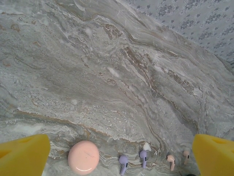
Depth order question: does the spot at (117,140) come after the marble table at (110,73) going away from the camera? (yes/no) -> No.
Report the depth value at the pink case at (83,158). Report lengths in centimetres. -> Somewhere near 22.0 centimetres.
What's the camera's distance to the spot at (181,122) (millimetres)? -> The camera is 390 millimetres from the spot at (181,122).
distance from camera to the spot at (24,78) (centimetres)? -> I'd estimate 23.3 centimetres.
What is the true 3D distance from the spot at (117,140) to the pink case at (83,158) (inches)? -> They're about 3.1 inches apart.
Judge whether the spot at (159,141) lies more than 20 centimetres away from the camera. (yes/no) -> Yes.
